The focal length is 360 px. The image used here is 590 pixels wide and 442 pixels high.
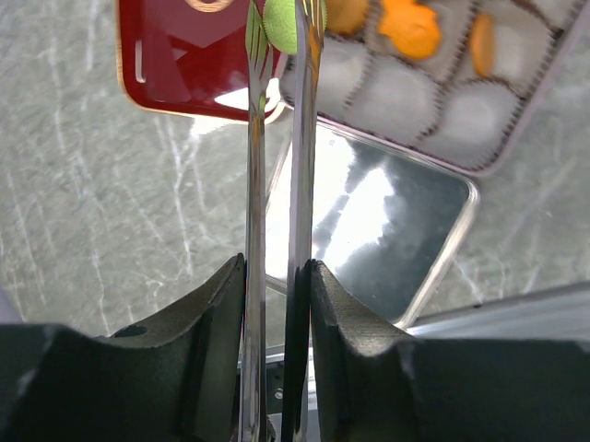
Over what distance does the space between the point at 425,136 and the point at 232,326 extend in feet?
0.79

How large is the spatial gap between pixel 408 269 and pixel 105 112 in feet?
1.18

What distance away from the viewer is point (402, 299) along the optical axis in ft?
1.24

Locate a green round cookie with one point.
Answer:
(278, 23)

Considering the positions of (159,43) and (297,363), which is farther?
(159,43)

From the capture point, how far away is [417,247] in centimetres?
35.6

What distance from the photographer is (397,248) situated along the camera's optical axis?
0.36m

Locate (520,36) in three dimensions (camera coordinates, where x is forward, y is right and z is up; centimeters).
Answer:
(26.6, 16.9, 14.0)

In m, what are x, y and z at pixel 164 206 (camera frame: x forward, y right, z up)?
(0.407, -0.146, 0.019)

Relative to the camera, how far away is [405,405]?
1.56 inches

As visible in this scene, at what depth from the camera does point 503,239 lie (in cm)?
33.6

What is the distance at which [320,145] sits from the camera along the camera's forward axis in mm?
345

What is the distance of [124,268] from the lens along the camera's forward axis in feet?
1.48

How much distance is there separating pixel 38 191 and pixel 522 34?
526 millimetres

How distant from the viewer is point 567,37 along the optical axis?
0.24 m

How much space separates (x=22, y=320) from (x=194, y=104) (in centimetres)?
43.7

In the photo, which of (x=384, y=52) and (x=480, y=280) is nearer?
(x=384, y=52)
